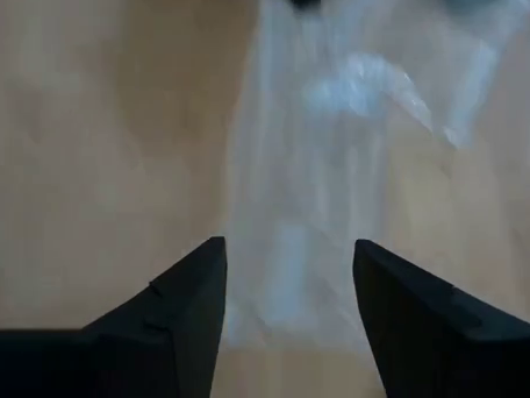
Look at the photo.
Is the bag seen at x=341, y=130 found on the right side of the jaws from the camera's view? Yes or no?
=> yes
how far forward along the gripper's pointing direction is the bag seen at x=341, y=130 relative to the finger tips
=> 13.4 cm
